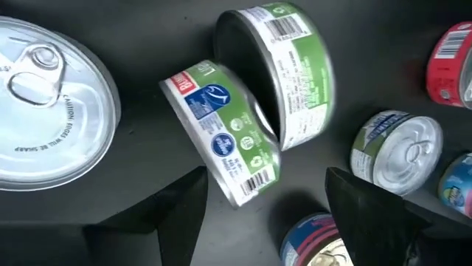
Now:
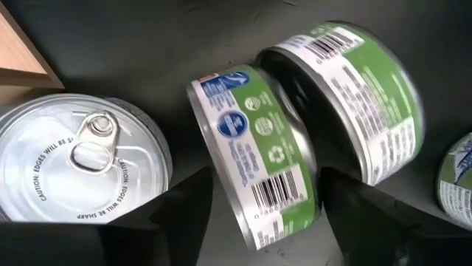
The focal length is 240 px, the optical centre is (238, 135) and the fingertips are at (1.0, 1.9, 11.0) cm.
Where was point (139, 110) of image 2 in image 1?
[88, 50]
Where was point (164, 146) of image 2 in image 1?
[114, 89]
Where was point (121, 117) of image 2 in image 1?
[68, 53]
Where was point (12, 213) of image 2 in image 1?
out of view
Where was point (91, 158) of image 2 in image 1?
[32, 90]
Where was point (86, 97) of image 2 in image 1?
[28, 25]
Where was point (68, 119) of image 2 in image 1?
[3, 45]
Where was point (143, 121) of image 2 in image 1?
[92, 60]
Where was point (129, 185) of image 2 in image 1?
[74, 122]
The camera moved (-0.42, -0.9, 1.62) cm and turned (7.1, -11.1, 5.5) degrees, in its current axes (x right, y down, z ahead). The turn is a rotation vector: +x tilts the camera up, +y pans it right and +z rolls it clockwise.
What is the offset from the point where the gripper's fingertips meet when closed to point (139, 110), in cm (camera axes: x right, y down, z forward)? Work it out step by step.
Match in image 1: (88, 50)
Lens distortion: small
With the camera's turn undone = (88, 50) rotated by (-7.1, 11.1, -5.5) degrees = (145, 99)
Shift in y = 99 - 110 = -11 px
Pixels from centre = 99 - 135 = -36 px
Depth = (focal length × move down - pixels from centre × move ahead) / shift = (240 × (-0.9) - (-36) × 1.62) / (-11) = (-216 - (-58.32)) / (-11) = -157.68 / (-11) = 14.3 cm
Right of the camera = (x - centre x) × depth / focal length = (139 - 238) × 14.3 / 240 = -5.9 cm
Down from the camera = (y - centre y) × depth / focal length = (110 - 135) × 14.3 / 240 = -1.5 cm
From the fingertips = (right, down, depth) - fingertips = (-5.9, -1.5, 14.3) - (1.0, 1.9, 11.0) = (-6.9, -3.4, 3.3) cm
Would the fingertips close on that exact spot? no
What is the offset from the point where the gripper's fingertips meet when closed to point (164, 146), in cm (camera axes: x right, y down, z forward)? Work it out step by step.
Match in image 1: (114, 89)
Lens distortion: small
With the camera's turn undone = (114, 89) rotated by (-7.1, 11.1, -5.5) degrees = (167, 130)
Shift in y = 130 - 146 = -16 px
Pixels from centre = 130 - 135 = -5 px
Depth = (focal length × move down - pixels from centre × move ahead) / shift = (240 × (-0.9) - (-5) × 1.62) / (-16) = (-216 - (-8.1)) / (-16) = -207.9 / (-16) = 13.0 cm
Right of the camera = (x - centre x) × depth / focal length = (164 - 238) × 13.0 / 240 = -4.0 cm
Down from the camera = (y - centre y) × depth / focal length = (146 - 135) × 13.0 / 240 = 0.6 cm
From the fingertips = (right, down, depth) - fingertips = (-4.0, 0.6, 13.0) - (1.0, 1.9, 11.0) = (-5.0, -1.3, 2.0) cm
Would the fingertips close on that exact spot? no
